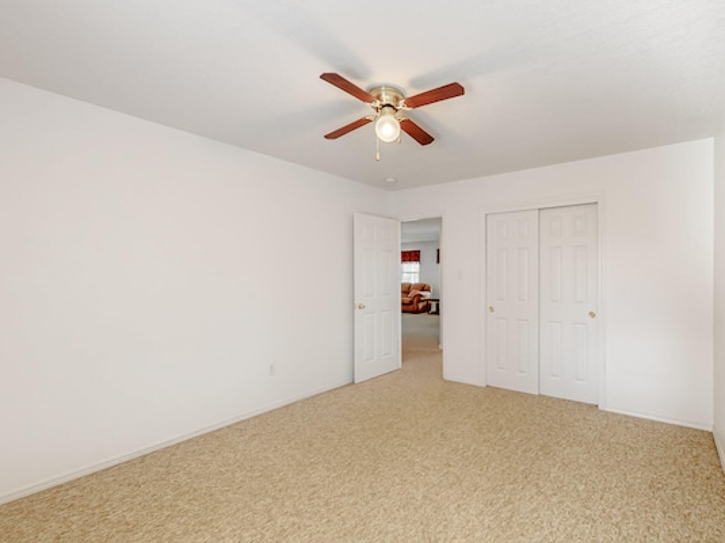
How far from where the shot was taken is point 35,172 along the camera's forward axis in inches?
92.9

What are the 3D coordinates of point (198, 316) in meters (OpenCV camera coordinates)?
(-1.35, 0.37, 3.15)

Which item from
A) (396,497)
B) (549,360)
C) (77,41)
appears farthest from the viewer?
(549,360)

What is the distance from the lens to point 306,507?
2.16m

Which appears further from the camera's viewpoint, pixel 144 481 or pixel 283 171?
pixel 283 171

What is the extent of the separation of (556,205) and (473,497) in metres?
2.93

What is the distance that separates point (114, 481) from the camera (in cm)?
244

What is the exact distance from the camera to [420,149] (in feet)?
11.1

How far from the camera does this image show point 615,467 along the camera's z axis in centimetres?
254

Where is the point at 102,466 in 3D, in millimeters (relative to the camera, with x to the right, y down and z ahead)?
(-1746, 1310, 2574)

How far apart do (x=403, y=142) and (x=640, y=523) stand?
9.59 feet

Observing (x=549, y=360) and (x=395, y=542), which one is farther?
(x=549, y=360)

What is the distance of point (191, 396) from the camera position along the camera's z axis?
3.09m

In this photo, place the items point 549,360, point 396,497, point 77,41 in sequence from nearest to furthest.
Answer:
point 77,41 → point 396,497 → point 549,360

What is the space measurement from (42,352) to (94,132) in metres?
1.47

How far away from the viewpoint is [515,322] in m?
4.26

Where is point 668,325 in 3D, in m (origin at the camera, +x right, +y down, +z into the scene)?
(2.62, 0.46, 3.28)

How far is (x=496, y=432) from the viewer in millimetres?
3122

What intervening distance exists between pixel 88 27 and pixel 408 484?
2.95 m

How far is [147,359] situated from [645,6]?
3.49 m

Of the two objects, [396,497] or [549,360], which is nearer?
[396,497]

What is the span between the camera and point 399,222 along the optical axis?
5146 millimetres

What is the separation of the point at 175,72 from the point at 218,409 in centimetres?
256
